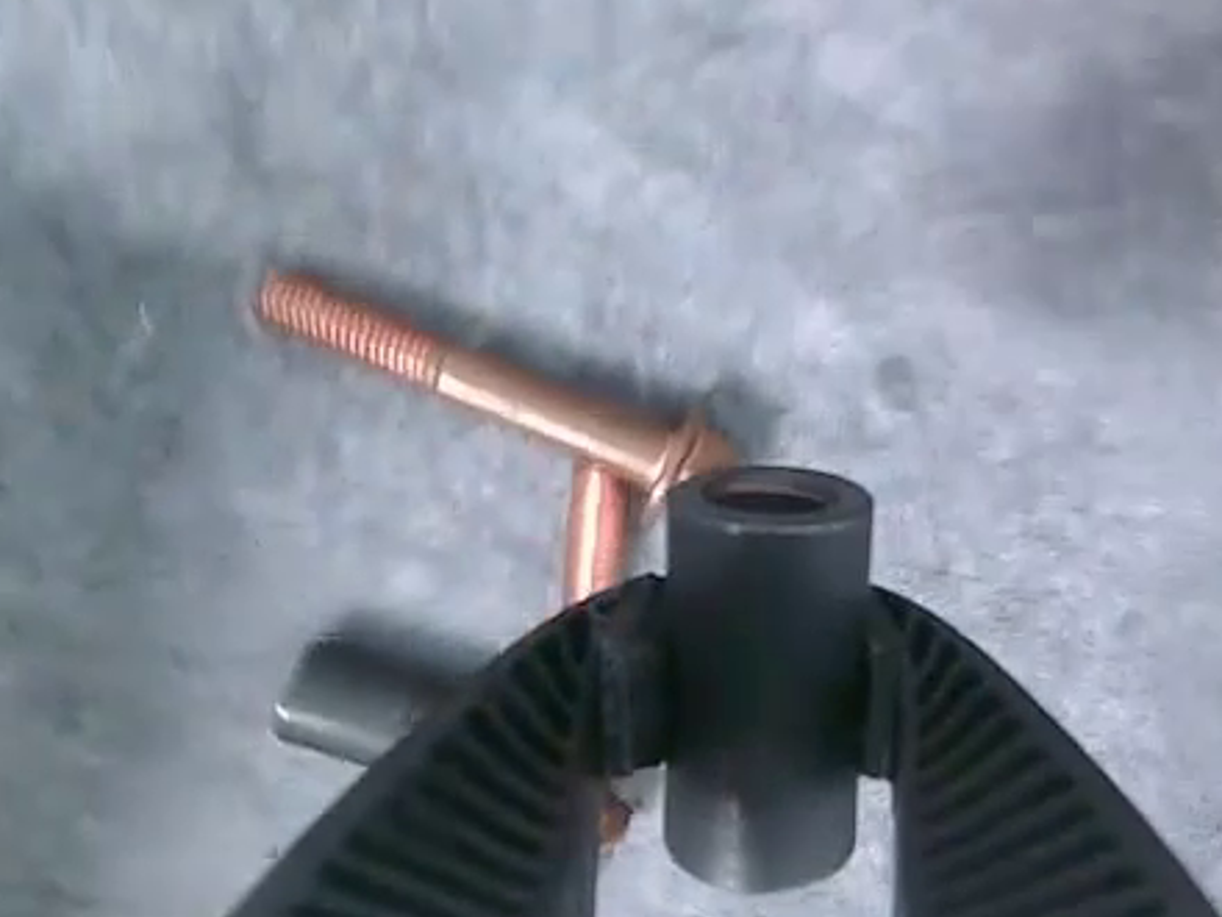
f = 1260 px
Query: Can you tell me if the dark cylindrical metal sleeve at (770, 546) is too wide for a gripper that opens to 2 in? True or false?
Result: false
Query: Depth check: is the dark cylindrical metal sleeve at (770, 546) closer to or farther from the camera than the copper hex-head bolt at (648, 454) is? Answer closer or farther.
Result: closer
